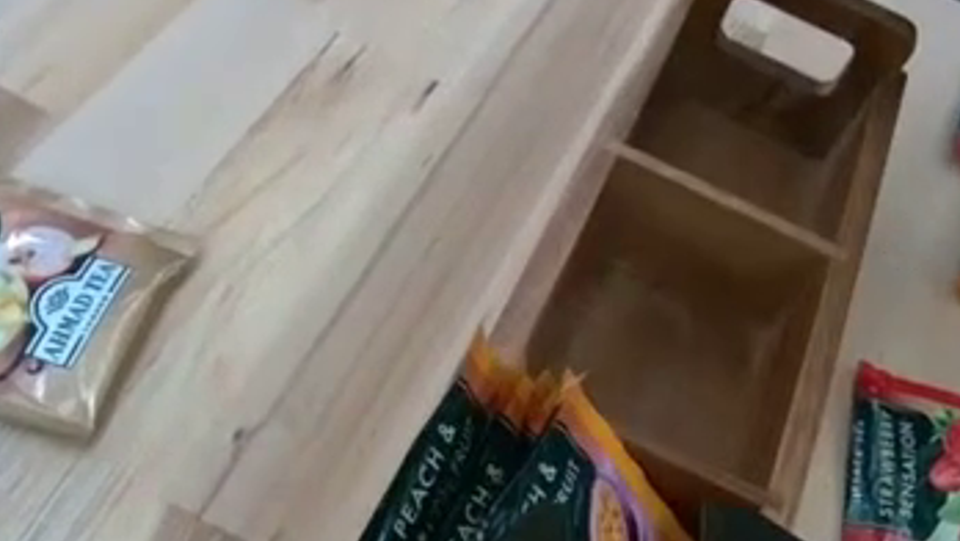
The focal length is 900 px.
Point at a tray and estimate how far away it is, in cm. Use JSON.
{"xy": [685, 285], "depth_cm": 26.3}
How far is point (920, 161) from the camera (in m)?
0.333
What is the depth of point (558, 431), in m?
0.179
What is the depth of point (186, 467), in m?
0.220
